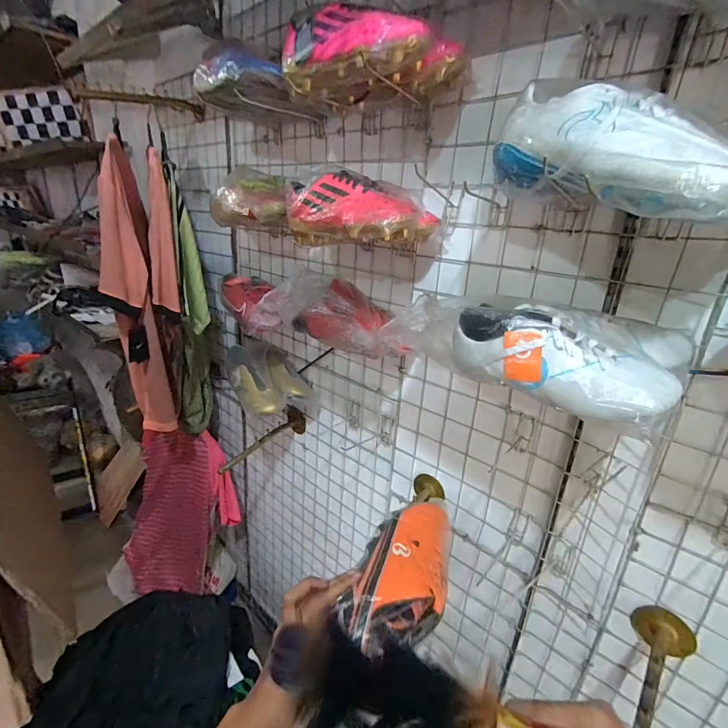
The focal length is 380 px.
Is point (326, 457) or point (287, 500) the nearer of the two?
point (326, 457)

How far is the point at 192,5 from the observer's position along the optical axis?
0.864 metres

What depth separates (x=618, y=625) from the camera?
0.608 metres

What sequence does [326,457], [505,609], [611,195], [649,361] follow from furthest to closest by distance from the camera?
[326,457] → [505,609] → [649,361] → [611,195]

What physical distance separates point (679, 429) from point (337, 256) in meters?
0.669

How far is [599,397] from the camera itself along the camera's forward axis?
0.376m

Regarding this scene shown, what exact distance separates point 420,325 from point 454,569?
1.900 feet

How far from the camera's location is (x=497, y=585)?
74.5cm

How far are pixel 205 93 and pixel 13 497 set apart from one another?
3.578ft

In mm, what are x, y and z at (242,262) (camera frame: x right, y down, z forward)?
(-346, -289, 1081)

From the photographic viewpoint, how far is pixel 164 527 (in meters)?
1.419

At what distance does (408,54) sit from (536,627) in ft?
3.106

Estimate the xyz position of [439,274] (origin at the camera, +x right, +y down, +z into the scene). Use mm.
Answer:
(136, -161, 684)

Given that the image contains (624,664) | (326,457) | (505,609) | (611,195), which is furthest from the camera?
(326,457)

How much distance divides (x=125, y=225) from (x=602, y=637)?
119.1cm

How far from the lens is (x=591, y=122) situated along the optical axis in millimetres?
349

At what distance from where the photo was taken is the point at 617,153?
0.324 metres

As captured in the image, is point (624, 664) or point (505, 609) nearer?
point (624, 664)

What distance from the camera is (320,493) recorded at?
3.570 ft

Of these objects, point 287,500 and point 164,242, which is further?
point 287,500

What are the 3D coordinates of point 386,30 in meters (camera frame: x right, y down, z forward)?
(0.026, -0.378, 0.429)

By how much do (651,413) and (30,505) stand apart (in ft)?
4.676

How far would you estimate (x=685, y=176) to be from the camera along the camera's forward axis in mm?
282
